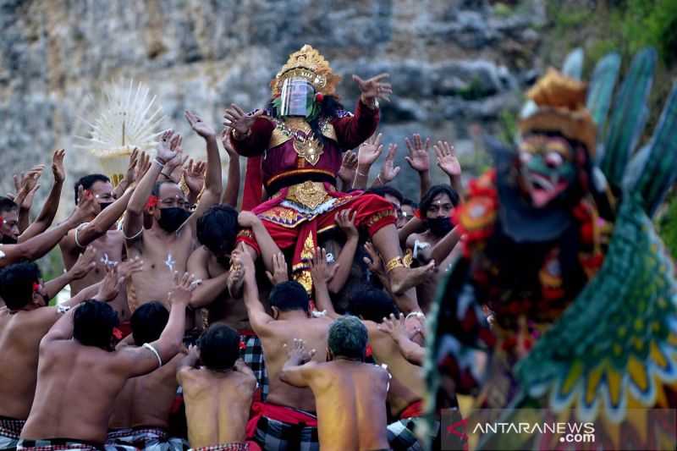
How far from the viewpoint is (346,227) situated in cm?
1514

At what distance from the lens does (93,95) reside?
39.9 metres

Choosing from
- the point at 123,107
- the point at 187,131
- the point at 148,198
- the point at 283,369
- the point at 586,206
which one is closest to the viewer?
the point at 586,206

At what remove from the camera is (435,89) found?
123 feet

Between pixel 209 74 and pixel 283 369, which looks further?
pixel 209 74

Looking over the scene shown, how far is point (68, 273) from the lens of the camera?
1472 cm

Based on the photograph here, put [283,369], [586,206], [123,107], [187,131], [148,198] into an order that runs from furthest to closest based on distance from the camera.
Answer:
[187,131] → [123,107] → [148,198] → [283,369] → [586,206]

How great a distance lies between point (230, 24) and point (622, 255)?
30207mm

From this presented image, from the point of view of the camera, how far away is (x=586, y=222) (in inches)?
335

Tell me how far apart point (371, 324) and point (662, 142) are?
472 cm

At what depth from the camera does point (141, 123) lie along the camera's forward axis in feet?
60.7

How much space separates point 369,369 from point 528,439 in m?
3.51

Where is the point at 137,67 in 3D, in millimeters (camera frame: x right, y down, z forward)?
(-3352, -2639, 39811)

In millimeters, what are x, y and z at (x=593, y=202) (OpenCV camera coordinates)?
(929, -83, 8689)

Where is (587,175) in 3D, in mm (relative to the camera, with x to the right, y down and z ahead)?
(890, -178, 8525)

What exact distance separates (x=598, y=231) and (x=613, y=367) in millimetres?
506

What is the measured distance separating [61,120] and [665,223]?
53.4 ft

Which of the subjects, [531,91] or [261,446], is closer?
[531,91]

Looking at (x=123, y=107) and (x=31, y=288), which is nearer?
(x=31, y=288)

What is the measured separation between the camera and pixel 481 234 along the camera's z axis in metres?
8.42

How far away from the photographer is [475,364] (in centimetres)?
865

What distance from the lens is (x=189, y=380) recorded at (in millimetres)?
12973

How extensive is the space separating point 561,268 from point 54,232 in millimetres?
7083
